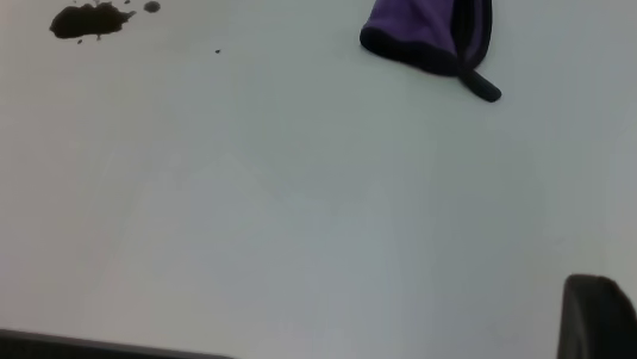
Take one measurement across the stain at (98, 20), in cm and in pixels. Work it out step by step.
Real size ≈ 6.3 cm
Edges: (51, 24), (128, 19)
Size in pixels = √((128 − 51)² + (24 − 19)²) = 77 px
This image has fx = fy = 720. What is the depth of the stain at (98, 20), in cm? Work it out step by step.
Depth = focal length × real size / size in pixels = 720 × 6.3 / 77 = 58.9 cm
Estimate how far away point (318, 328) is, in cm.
47.8
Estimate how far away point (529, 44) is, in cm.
60.7
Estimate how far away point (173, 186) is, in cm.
53.1
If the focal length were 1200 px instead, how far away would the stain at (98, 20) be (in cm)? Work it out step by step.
Depth = focal length × real size / size in pixels = 1200 × 6.3 / 77 = 98.2 cm
